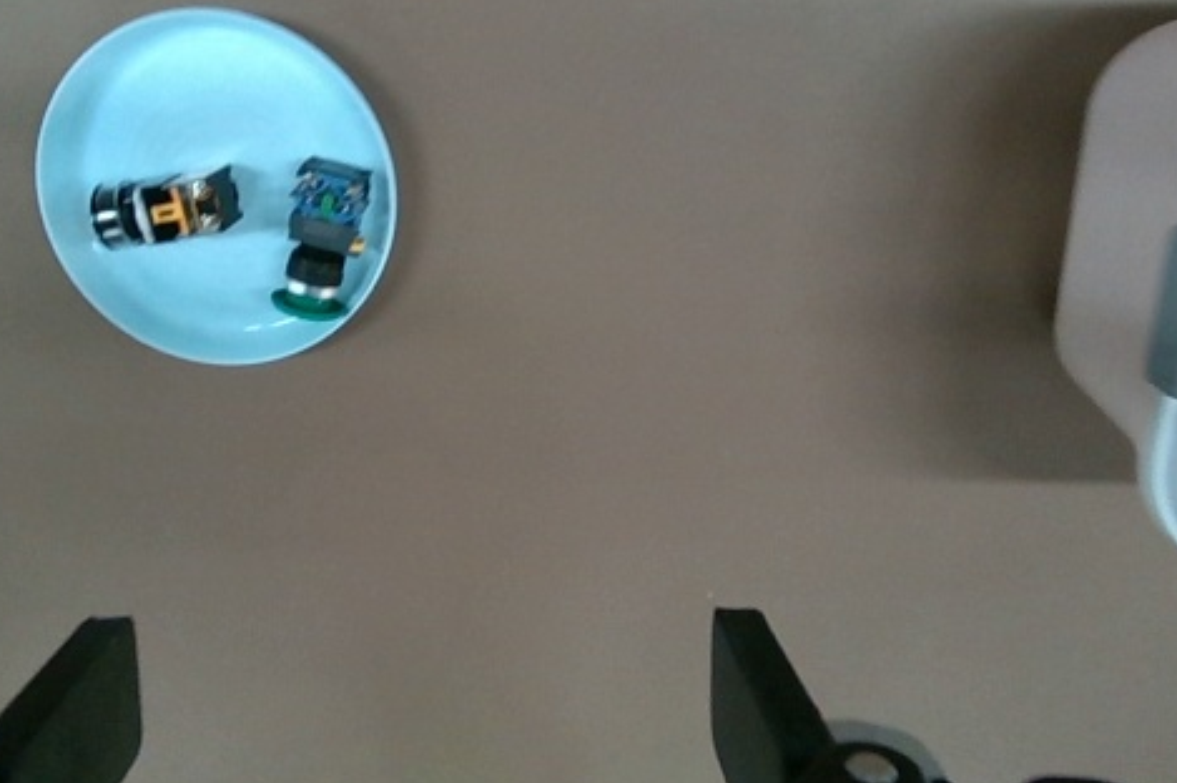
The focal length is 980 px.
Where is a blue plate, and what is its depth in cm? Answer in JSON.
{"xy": [186, 91], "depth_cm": 49.4}
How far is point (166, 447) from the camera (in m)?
0.559
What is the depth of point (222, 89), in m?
0.492
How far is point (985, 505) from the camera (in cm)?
54.6
